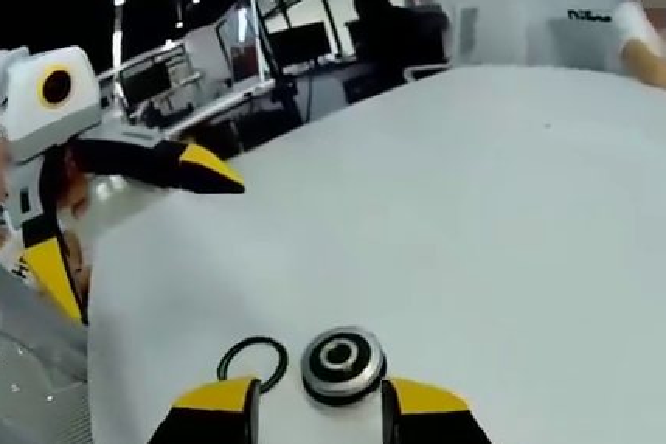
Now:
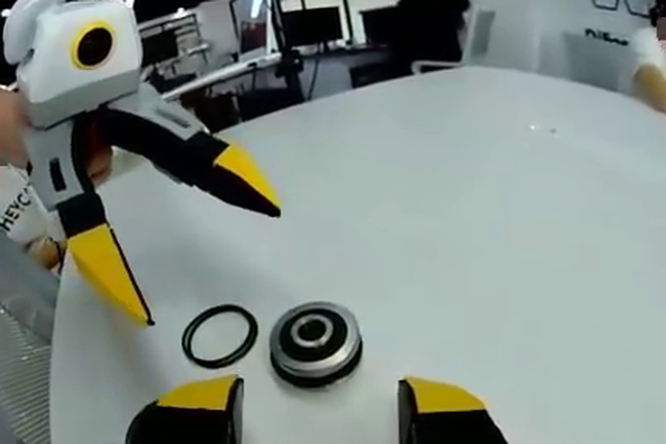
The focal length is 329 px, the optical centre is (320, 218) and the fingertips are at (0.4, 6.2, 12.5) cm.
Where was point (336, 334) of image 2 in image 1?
[360, 355]
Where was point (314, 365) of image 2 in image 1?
[342, 385]
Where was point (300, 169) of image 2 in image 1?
[303, 189]
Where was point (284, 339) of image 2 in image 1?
[314, 363]
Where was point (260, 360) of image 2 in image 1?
[292, 384]
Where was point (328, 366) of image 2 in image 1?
[355, 386]
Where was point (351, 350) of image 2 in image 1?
[376, 368]
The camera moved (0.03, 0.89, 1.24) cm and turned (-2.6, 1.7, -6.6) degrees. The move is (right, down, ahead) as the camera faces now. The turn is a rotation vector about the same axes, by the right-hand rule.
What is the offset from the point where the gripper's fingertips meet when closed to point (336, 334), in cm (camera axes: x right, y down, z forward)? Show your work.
Same point in image 1: (360, 355)
Lens distortion: small
Without the rotation = (360, 355) rotated by (2.6, -1.7, 6.6) degrees = (335, 341)
Disparity in y = 341 - 334 = 7 px, too small to triangulate
Estimated depth ≈ 14.2 cm
Right of the camera ≈ 0.7 cm
Down from the camera ≈ 5.2 cm
Offset = (right, down, depth) - fingertips = (0.7, 5.2, 14.2) - (0.4, 6.2, 12.5) = (0.3, -1.0, 1.7) cm
Between the fingers? no
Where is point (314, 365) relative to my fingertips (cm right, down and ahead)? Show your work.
Same point in image 1: (342, 385)
Lens distortion: too large to triangulate
Estimated depth ≈ 13.1 cm
Right of the camera ≈ -0.3 cm
Down from the camera ≈ 6.3 cm
Offset = (right, down, depth) - fingertips = (-0.3, 6.3, 13.1) - (0.4, 6.2, 12.5) = (-0.7, 0.1, 0.6) cm
Between the fingers? maybe
